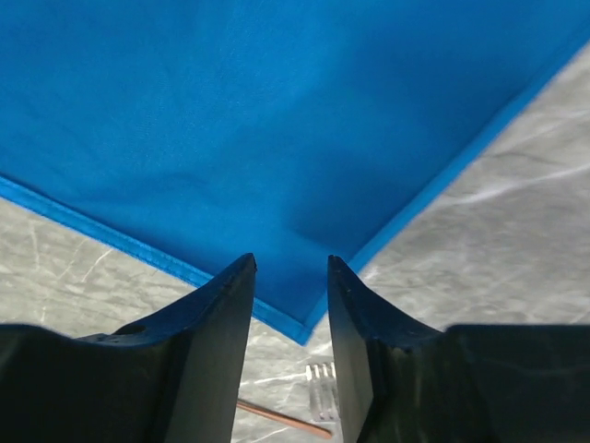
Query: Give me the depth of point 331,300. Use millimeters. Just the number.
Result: 128
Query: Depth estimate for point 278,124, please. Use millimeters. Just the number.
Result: 143
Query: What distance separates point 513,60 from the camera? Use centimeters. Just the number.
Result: 12.8
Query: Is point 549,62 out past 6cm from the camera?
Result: Yes.
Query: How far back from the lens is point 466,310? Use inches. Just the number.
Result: 8.2
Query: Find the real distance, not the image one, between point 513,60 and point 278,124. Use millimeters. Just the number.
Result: 88
